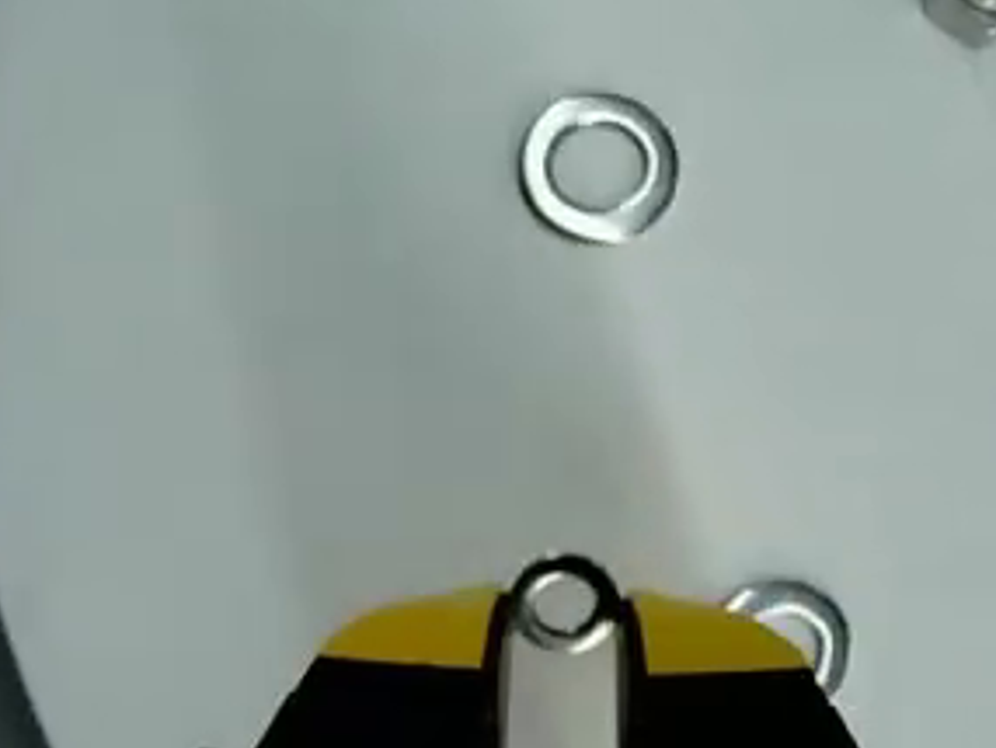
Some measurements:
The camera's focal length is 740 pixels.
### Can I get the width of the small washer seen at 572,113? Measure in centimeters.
About 3.4 centimeters.

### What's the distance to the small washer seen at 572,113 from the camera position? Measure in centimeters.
About 16.4 centimeters.

